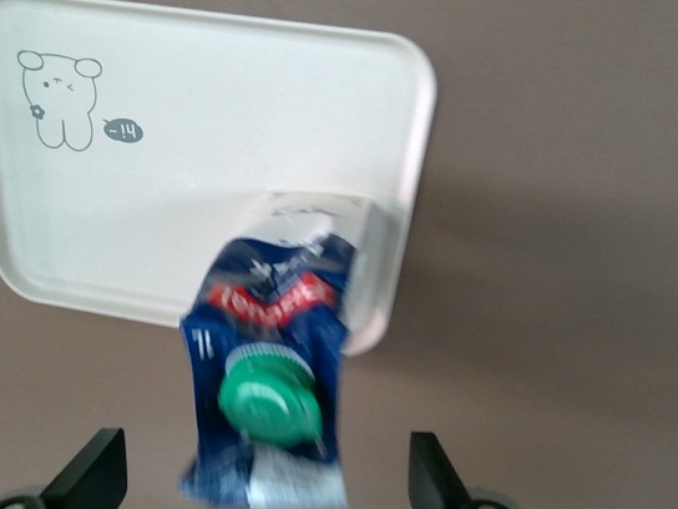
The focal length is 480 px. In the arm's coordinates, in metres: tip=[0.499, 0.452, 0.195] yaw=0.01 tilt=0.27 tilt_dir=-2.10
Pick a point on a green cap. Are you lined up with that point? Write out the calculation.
Green cap: pixel (267, 398)
Spot straight below the gripper: (272, 444)
Offset right in the image ≈ 0.000 m
Offset up in the image ≈ 0.023 m
Image right, in the arm's axes = (cos(yaw), sin(yaw)) = (cos(0.01), sin(0.01)) = (1.000, 0.010)
Image up, in the arm's axes = (-sin(yaw), cos(yaw)) = (-0.010, 1.000)
Move = offset right × image right + offset up × image up = 0.000 × (1.000, 0.010) + 0.023 × (-0.010, 1.000) = (0.000, 0.023) m
Target = tip + move = (0.499, 0.452) + (0.000, 0.023) = (0.499, 0.475) m
Distance to move = √(0.000² + 0.023²) = 0.023 m
Lined up (within 0.02 m)? 0.023 ≥ 0.02, so no
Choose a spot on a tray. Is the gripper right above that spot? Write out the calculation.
Tray: pixel (136, 124)
Spot straight below the gripper: (272, 444)
Offset right in the image ≈ -0.132 m
Offset up in the image ≈ 0.093 m
Image right, in the arm's axes = (cos(yaw), sin(yaw)) = (cos(0.01), sin(0.01)) = (1.000, 0.010)
Image up, in the arm's axes = (-sin(yaw), cos(yaw)) = (-0.010, 1.000)
Move = offset right × image right + offset up × image up = -0.132 × (1.000, 0.010) + 0.093 × (-0.010, 1.000) = (-0.133, 0.092) m
Target = tip + move = (0.499, 0.452) + (-0.133, 0.092) = (0.366, 0.544) m
Distance to move = √((-0.133)² + 0.092²) = 0.162 m
Lined up (within 0.02 m)? 0.162 ≥ 0.02, so no
